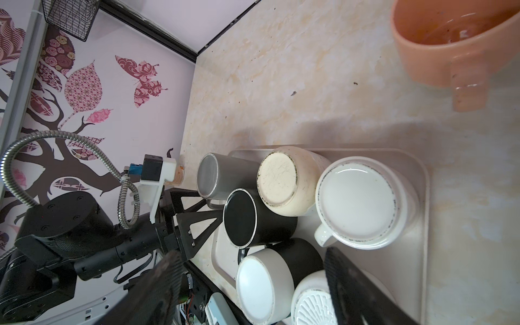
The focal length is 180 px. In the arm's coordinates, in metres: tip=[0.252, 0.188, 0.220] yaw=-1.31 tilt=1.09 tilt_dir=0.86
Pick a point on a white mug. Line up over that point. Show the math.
White mug: pixel (367, 201)
Spot straight below the gripper: (345, 243)
Error right in the picture ≈ 0.026 m
Error up in the picture ≈ 0.035 m
Picture right, in the arm's axes = (cos(yaw), sin(yaw)) = (cos(-1.31), sin(-1.31)) = (0.258, -0.966)
Picture up, in the arm's axes = (-sin(yaw), cos(yaw)) = (0.966, 0.258)
Move = error right · picture right + error up · picture up = 0.026 · (0.258, -0.966) + 0.035 · (0.966, 0.258) = (0.041, -0.016) m
Target = tip + move = (0.252, 0.188) + (0.041, -0.016) = (0.293, 0.172) m
Distance to move = √(0.041² + (-0.016)²) = 0.044 m
Lined up before the move (within 0.02 m)? 0.044 ≥ 0.02, so no
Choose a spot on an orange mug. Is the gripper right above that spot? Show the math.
Orange mug: pixel (450, 51)
Spot straight below the gripper: (345, 243)
Error right in the picture ≈ 0.106 m
Error up in the picture ≈ 0.132 m
Picture right, in the arm's axes = (cos(yaw), sin(yaw)) = (cos(-1.31), sin(-1.31)) = (0.258, -0.966)
Picture up, in the arm's axes = (-sin(yaw), cos(yaw)) = (0.966, 0.258)
Move = error right · picture right + error up · picture up = 0.106 · (0.258, -0.966) + 0.132 · (0.966, 0.258) = (0.155, -0.068) m
Target = tip + move = (0.252, 0.188) + (0.155, -0.068) = (0.407, 0.120) m
Distance to move = √(0.155² + (-0.068)²) = 0.169 m
Lined up (within 0.02 m)? 0.169 ≥ 0.02, so no
